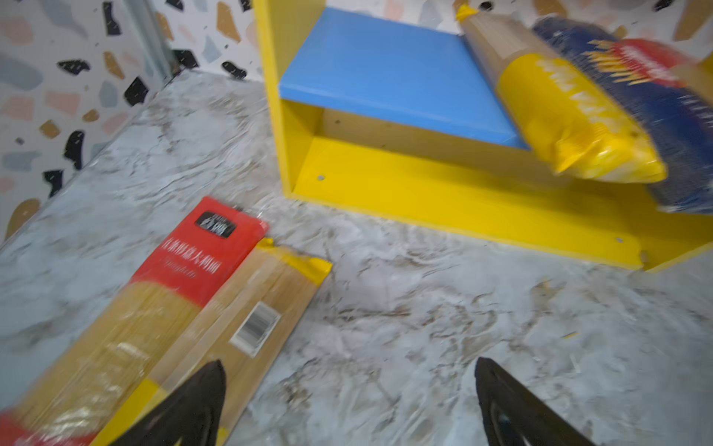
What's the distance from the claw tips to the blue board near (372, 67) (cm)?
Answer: Roughly 26.9 cm
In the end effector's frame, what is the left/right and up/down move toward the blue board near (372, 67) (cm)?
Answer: Right 2.6 cm; up 11.6 cm
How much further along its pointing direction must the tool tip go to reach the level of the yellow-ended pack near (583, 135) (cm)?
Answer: Roughly 12.1 cm
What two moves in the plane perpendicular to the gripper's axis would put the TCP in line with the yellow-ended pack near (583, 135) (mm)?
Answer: Right 164 mm; up 68 mm
